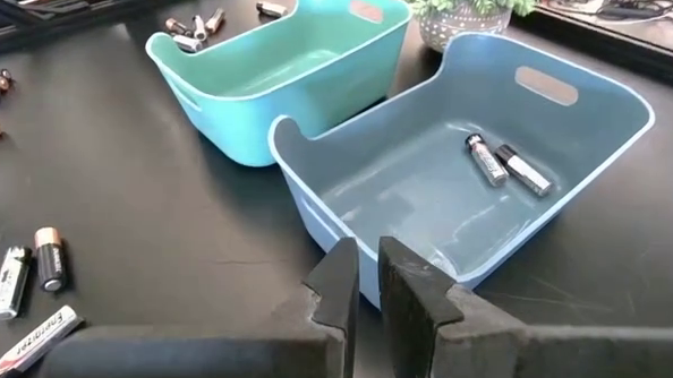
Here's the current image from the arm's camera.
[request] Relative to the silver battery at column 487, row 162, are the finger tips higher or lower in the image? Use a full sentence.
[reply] In the image, the finger tips appear lower than the silver battery at column 487, row 162.
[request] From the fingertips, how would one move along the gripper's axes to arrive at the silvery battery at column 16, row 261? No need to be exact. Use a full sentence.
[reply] Using the gripper's own axes, the move from the fingertips to the silvery battery at column 16, row 261 is 9 inches left, 3 inches down and 4 inches forward.
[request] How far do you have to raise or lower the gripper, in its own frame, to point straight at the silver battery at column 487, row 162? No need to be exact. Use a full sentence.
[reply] In the gripper frame, the vertical correction needed to align with the silver battery at column 487, row 162 is 1 inch down.
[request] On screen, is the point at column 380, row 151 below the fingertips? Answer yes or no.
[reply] No.
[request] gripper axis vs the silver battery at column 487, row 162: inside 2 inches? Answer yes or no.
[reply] No
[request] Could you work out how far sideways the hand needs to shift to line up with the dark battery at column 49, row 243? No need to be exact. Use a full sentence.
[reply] The lateral move that lines the hand up with the dark battery at column 49, row 243 is 8 inches left.
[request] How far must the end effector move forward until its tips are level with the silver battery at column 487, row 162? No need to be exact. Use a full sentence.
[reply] Along the tool axis, the silver battery at column 487, row 162 sits beyond the tool tip by 7 inches.
